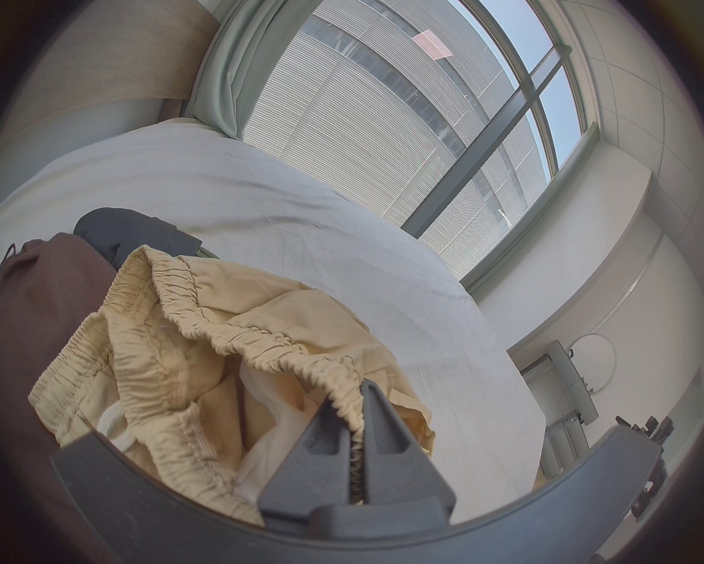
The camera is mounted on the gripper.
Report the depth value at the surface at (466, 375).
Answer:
Approximately 16.1 inches.
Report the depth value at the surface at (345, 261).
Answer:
Approximately 17.3 inches.
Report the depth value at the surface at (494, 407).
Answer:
Approximately 14.9 inches.
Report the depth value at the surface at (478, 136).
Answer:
Approximately 40.2 inches.
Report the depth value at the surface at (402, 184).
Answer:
Approximately 47.9 inches.
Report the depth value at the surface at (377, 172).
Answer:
Approximately 43.9 inches.
